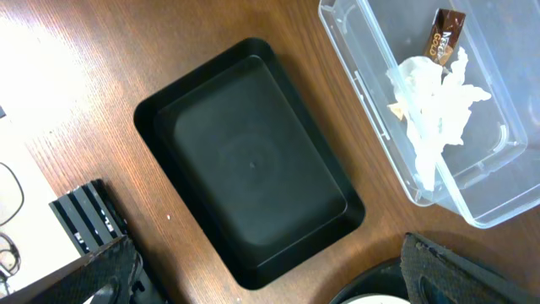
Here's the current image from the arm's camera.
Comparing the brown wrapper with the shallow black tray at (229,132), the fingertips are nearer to the shallow black tray.
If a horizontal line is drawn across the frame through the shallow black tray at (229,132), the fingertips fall below it.
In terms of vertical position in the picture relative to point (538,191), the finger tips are further down.
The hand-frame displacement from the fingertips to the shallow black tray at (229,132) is 5.4 cm left, 6.3 cm down and 26.7 cm forward.
